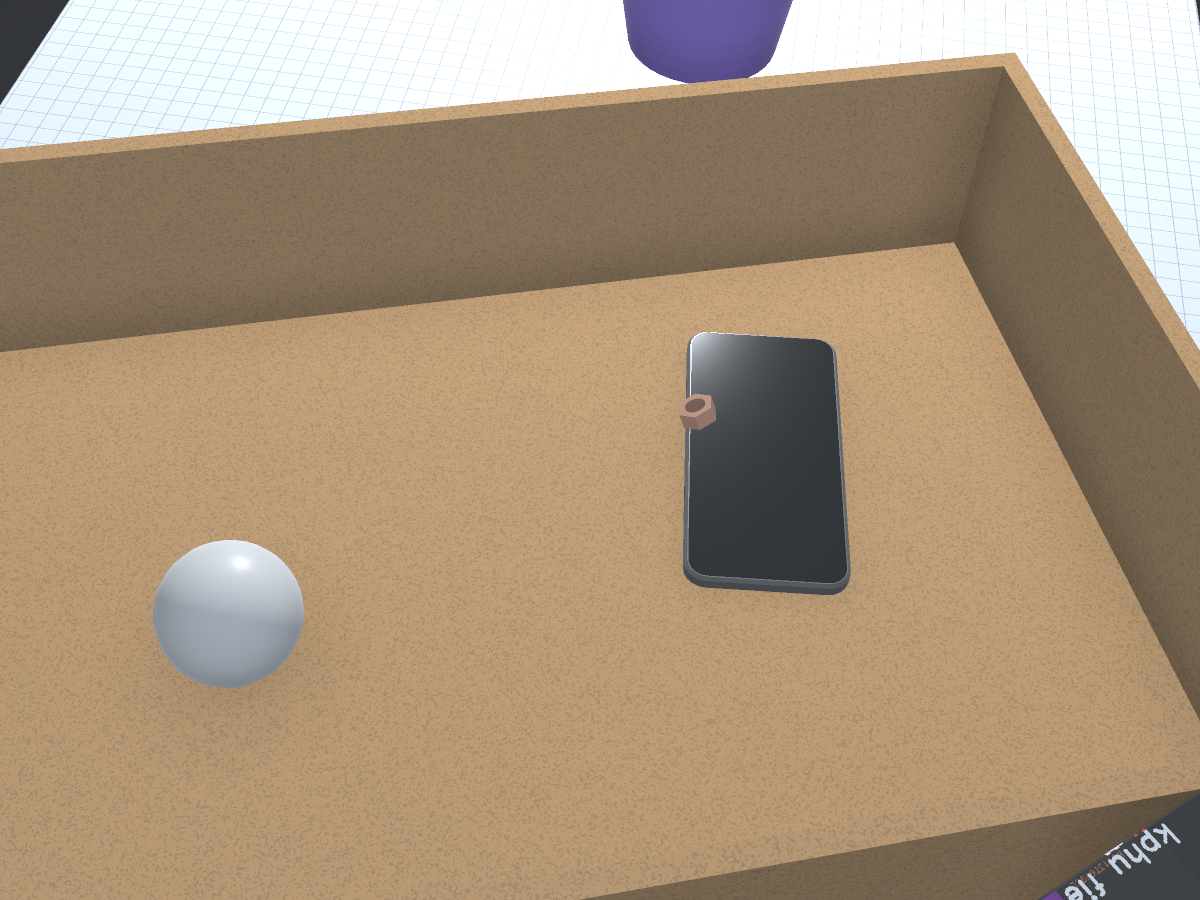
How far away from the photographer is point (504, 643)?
690 mm

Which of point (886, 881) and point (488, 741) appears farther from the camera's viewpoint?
point (488, 741)

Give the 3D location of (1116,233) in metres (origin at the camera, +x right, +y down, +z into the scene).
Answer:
(0.231, -0.097, 0.704)

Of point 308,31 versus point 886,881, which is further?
point 308,31

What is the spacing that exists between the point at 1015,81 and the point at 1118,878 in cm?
47.8

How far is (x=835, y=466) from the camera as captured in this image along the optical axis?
29.61 inches

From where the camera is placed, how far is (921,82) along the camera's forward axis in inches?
30.70

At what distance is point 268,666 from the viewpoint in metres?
0.646

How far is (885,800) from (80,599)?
359 millimetres

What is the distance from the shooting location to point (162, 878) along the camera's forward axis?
24.16 inches

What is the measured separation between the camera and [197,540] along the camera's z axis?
72.0 cm

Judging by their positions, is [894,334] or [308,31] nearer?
[894,334]

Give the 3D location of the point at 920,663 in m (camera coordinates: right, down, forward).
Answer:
(0.141, 0.094, 0.691)

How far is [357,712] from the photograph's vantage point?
665 millimetres

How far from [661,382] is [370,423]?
14.7 centimetres

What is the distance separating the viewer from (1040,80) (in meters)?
0.976

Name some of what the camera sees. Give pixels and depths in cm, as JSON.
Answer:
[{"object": "ball", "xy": [228, 613], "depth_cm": 62.8}, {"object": "phone", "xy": [765, 467], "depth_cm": 75.0}]

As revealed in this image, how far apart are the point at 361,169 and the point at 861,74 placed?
0.814ft
